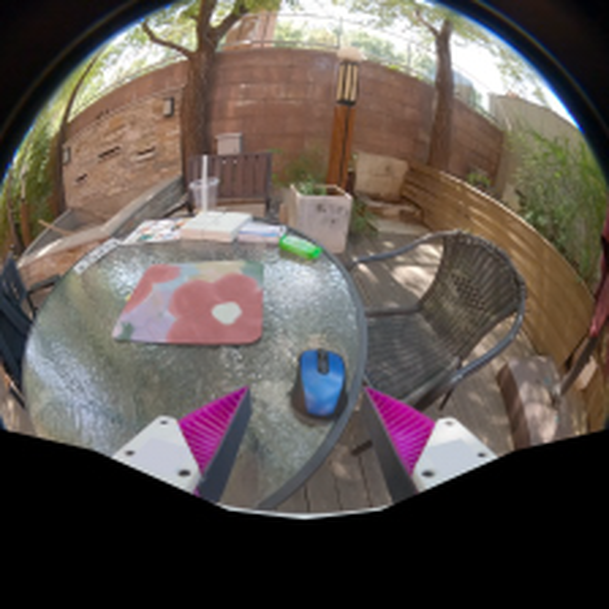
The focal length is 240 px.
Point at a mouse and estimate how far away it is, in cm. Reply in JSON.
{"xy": [319, 392], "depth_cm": 23.4}
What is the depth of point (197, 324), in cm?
32.5
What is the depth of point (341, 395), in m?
0.246
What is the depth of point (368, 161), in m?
2.898
